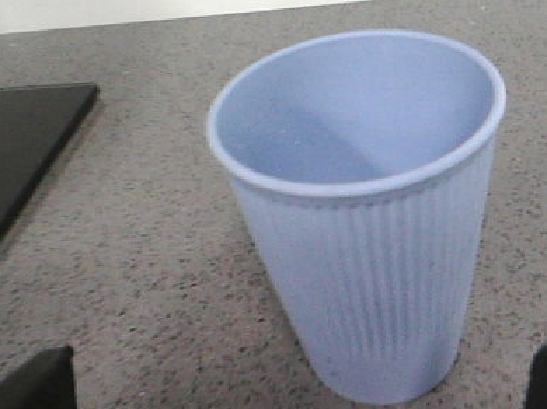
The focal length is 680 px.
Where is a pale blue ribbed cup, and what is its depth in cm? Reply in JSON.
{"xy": [351, 139], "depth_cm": 23.4}
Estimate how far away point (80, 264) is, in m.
0.322
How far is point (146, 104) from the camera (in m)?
0.431
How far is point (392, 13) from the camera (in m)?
0.466
